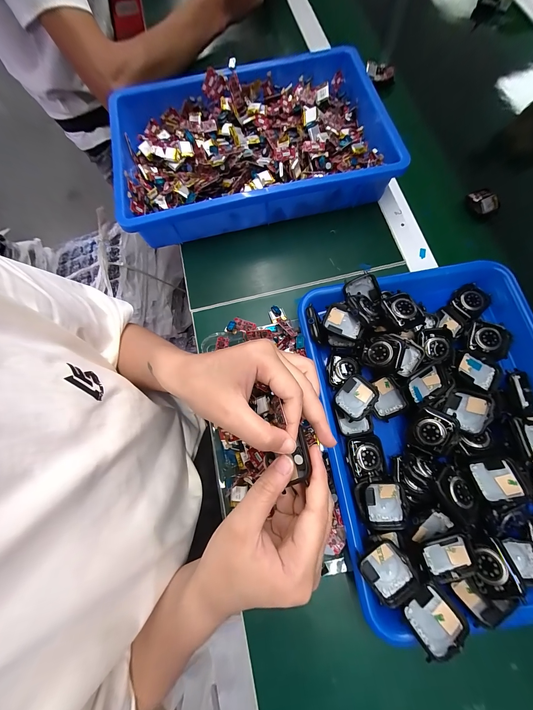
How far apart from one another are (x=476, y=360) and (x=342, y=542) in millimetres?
227

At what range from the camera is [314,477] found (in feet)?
0.569

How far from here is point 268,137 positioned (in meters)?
0.375

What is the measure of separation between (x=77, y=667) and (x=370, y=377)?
0.303 meters

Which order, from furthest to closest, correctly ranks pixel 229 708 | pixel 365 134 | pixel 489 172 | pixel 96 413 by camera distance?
pixel 489 172 → pixel 229 708 → pixel 365 134 → pixel 96 413

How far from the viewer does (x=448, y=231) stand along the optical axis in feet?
4.404

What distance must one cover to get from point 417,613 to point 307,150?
51.9 cm

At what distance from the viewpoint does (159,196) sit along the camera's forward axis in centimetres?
37.0

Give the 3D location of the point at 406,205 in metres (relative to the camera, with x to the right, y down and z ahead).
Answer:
(0.198, -0.212, 0.361)

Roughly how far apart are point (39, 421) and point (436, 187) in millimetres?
1610

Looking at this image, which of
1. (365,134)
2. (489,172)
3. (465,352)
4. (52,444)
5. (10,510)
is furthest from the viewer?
(489,172)

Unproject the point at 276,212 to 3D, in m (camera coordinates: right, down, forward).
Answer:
(0.013, -0.189, 0.339)

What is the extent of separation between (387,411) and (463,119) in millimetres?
1301

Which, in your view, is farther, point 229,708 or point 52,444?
point 229,708

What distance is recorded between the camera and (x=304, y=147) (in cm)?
34.9

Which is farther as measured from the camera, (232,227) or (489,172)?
(489,172)

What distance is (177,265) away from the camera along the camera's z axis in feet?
2.830

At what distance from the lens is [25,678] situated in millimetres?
136

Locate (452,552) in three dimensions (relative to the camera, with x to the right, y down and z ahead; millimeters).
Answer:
(164, 174, 222)

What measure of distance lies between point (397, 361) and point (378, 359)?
0.018m

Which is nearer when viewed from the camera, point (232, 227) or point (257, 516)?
point (257, 516)

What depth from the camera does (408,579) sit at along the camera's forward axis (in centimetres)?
21.0

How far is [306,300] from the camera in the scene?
28.6cm
